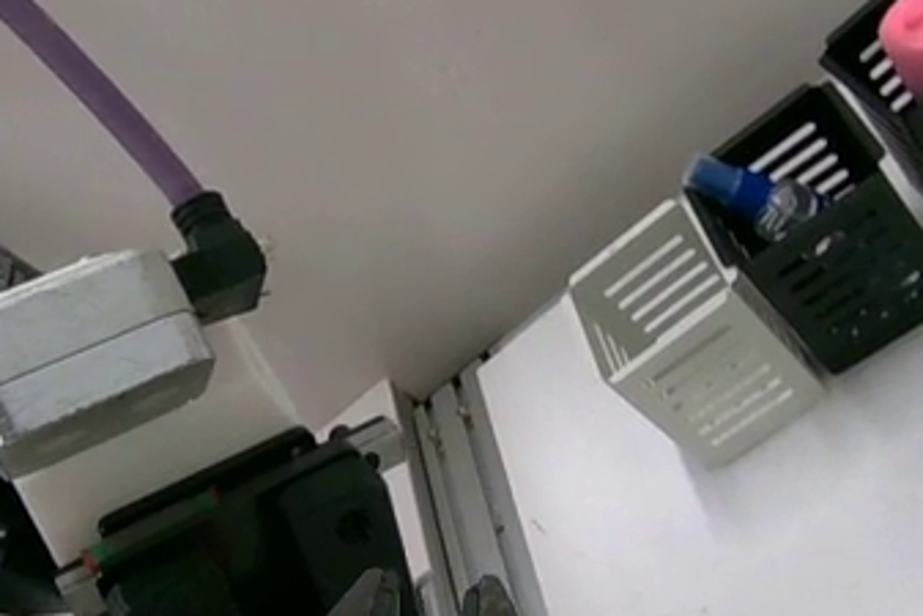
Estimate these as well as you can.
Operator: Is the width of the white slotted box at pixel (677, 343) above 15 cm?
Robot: No.
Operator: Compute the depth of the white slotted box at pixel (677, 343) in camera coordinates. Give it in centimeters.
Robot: 51.0
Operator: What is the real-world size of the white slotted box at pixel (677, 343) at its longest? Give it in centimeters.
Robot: 13.0
